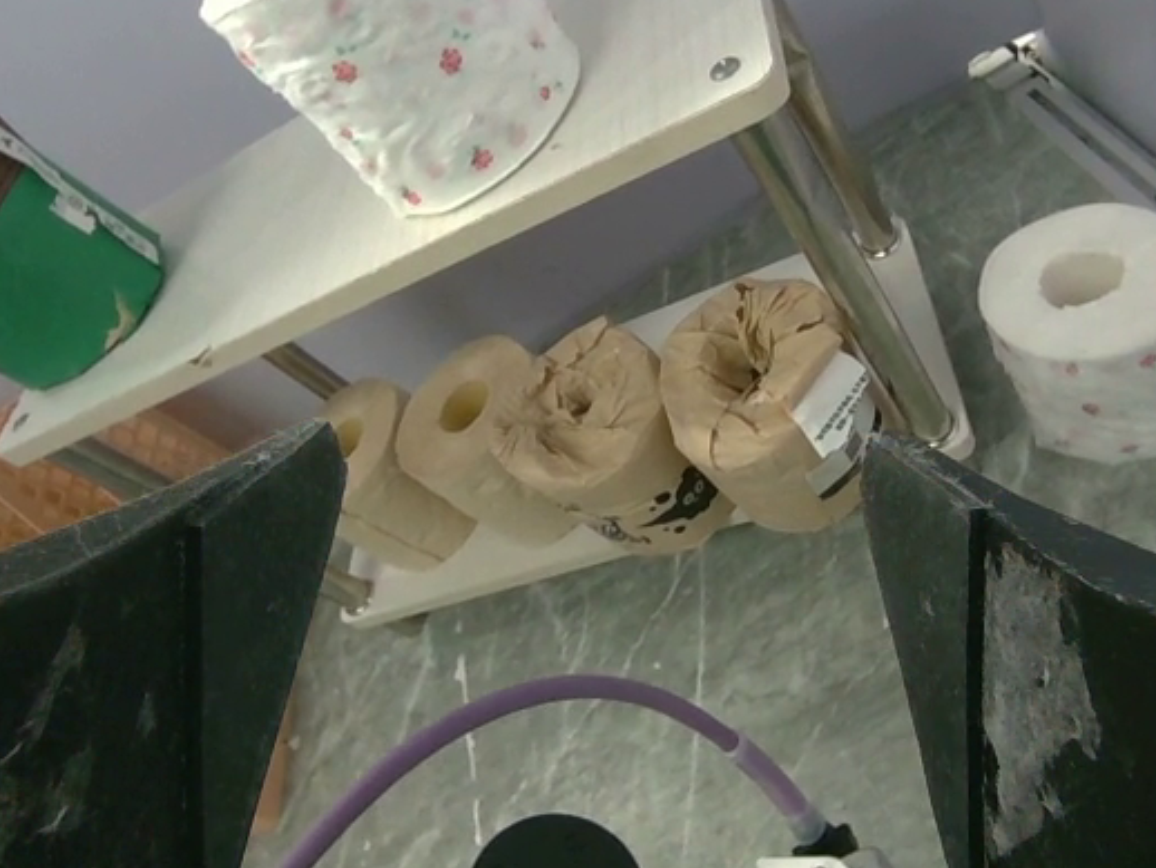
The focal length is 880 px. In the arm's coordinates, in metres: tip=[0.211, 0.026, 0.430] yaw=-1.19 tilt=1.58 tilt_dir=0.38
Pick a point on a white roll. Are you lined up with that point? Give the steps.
White roll: at (373, 1)
Going straight down, the gripper lands at: (1084, 851)
Error right in the image ≈ -0.099 m
Error up in the image ≈ 0.213 m
Image right, in the arm's axes = (cos(yaw), sin(yaw)) = (cos(-1.19), sin(-1.19)) = (0.372, -0.928)
Image up, in the arm's axes = (-sin(yaw), cos(yaw)) = (0.928, 0.372)
Move = error right × image right + error up × image up = -0.099 × (0.372, -0.928) + 0.213 × (0.928, 0.372) = (0.161, 0.171) m
Goal = tip + move = (0.211, 0.026) + (0.161, 0.171) = (0.372, 0.197) m
Length of the move = √(0.161² + 0.171²) = 0.235 m
Lined up (within 0.02 m)? 0.235 ≥ 0.02, so no
